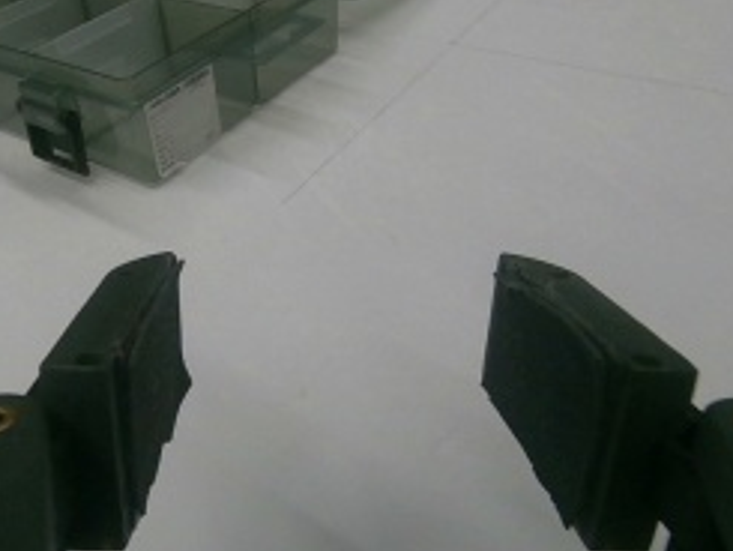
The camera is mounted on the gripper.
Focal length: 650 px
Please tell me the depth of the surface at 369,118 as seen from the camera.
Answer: I'd estimate 10.2 in.
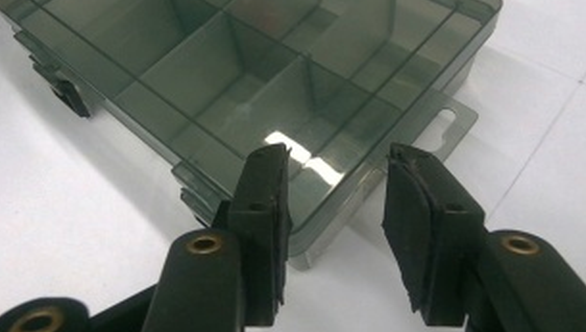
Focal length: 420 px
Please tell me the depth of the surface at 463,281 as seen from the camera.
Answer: I'd estimate 3.0 in.
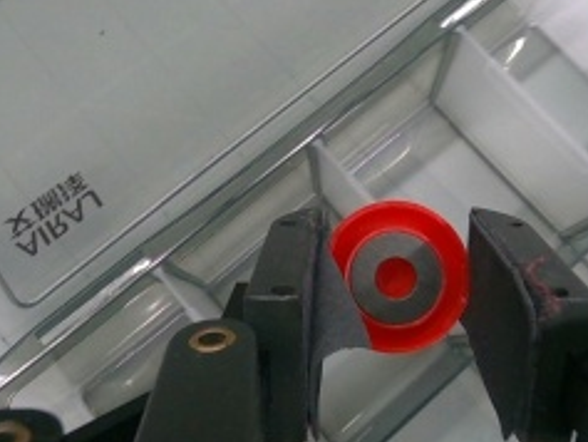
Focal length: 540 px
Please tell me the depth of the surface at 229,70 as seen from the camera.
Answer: I'd estimate 7.2 in.
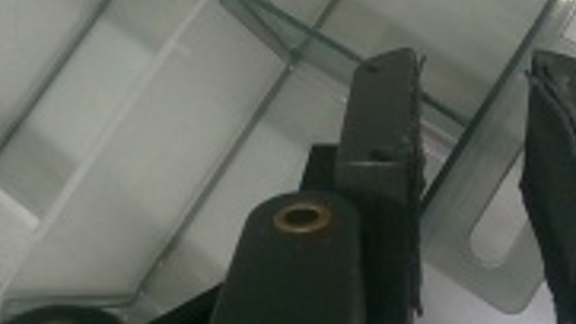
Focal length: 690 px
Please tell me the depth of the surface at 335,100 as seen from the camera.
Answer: I'd estimate 5.9 in.
